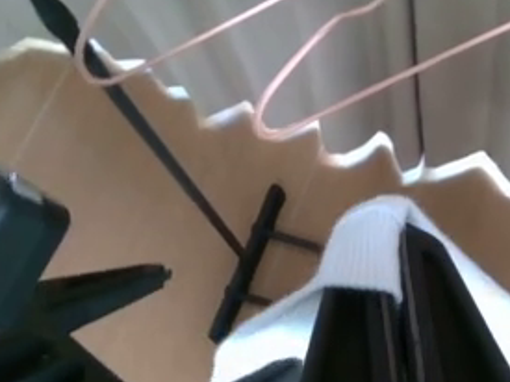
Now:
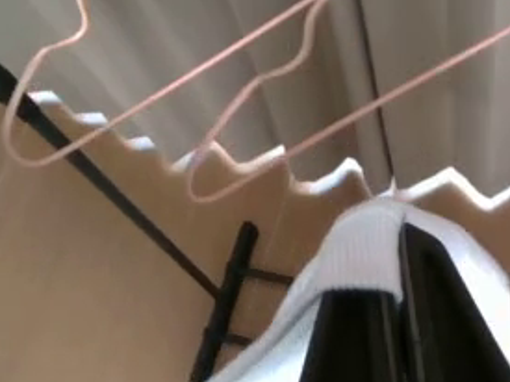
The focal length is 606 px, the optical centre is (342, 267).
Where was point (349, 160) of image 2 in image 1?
[380, 134]
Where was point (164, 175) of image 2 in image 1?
[197, 128]
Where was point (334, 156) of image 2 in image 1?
[366, 130]
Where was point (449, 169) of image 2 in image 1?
[480, 153]
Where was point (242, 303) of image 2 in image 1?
[264, 264]
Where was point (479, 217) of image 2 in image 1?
[504, 204]
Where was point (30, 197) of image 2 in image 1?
[63, 145]
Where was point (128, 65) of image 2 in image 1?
[172, 19]
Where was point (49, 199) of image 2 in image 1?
[81, 149]
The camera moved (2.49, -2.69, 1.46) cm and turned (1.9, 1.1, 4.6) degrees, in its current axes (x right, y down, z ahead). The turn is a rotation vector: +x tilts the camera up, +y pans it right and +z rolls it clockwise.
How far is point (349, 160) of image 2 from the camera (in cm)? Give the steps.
Match in image 1: (380, 134)
Lens distortion: small
With the camera's turn undone = (380, 134) rotated by (-1.9, -1.1, -4.6) degrees = (358, 153)
Shift in x = 358 − 349 = 9 px, too small to triangulate
Estimated depth ≈ 145.9 cm
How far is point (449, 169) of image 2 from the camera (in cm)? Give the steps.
Match in image 1: (480, 153)
Lens distortion: small
With the camera's turn undone = (480, 153) rotated by (-1.9, -1.1, -4.6) degrees = (458, 164)
Shift in x = 458 − 449 = 9 px, too small to triangulate
Estimated depth ≈ 135.4 cm
